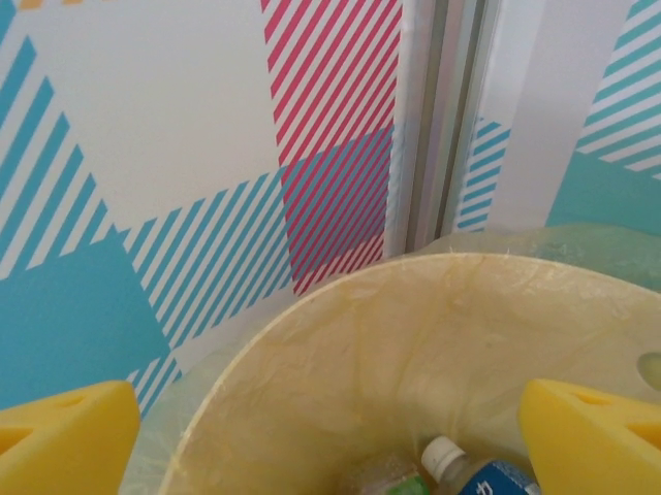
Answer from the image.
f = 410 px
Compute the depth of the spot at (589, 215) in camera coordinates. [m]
~0.227 m
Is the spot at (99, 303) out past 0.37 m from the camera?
nope
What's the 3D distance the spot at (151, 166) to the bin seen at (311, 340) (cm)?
~10.8 cm
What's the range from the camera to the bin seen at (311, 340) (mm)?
~199 mm
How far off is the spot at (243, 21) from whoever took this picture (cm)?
~16.7 cm
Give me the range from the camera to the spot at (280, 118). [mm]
~203 mm
